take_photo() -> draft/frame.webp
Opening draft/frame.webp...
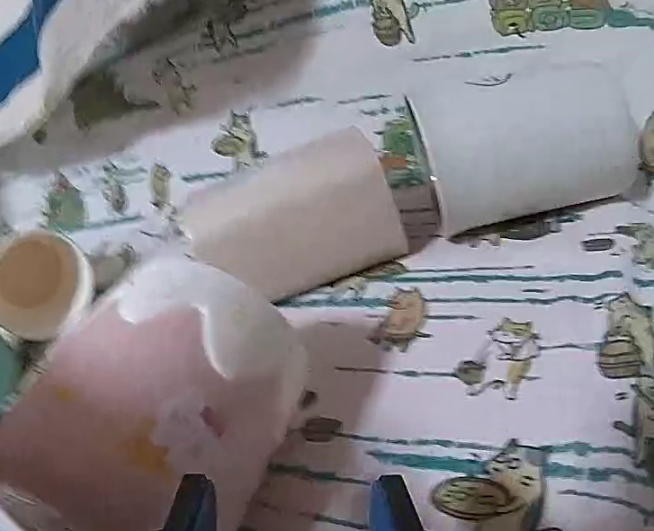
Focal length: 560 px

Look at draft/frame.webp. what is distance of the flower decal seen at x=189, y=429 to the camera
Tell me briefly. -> Maybe 0.145 metres.
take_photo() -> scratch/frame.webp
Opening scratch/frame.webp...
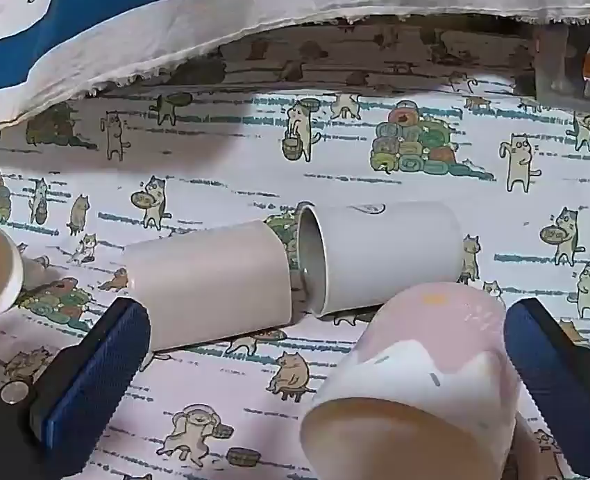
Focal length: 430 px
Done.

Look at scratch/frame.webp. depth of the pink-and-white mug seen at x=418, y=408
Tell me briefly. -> The camera is 0.124 metres from the pink-and-white mug seen at x=418, y=408.
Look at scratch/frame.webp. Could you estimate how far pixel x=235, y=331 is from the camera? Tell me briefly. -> I'd estimate 0.281 metres.
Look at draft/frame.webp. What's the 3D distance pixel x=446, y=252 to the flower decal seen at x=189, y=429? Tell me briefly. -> Around 0.182 metres, point to point.
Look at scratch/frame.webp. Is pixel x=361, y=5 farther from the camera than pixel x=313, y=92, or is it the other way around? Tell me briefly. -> Pixel x=313, y=92, by depth.
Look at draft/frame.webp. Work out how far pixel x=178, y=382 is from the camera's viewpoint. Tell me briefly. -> Looks like 0.150 metres.
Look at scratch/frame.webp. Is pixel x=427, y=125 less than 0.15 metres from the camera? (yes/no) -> no
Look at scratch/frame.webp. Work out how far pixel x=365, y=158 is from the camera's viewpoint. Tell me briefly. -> Somewhere near 0.359 metres.
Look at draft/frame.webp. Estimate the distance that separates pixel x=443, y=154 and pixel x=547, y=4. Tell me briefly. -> Estimated: 0.137 metres.
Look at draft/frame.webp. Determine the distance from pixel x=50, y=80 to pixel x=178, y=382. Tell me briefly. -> The distance is about 0.324 metres.
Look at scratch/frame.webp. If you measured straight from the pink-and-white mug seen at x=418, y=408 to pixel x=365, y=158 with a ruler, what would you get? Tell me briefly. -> About 0.267 metres apart.
